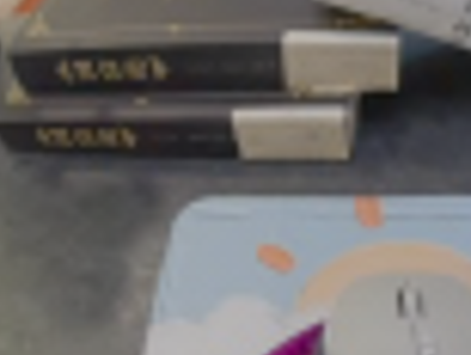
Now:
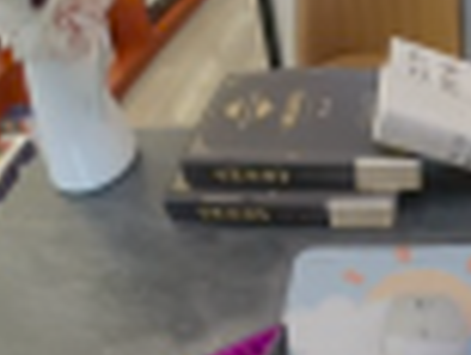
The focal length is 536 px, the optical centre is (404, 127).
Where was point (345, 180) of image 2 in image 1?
[266, 75]
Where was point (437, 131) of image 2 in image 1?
out of view
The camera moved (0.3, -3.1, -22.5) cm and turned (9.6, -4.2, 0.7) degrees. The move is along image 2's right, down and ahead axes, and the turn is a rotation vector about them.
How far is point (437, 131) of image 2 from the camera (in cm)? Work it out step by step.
Same point in image 1: out of view, so can't triangulate
Estimated depth ≈ 48.1 cm
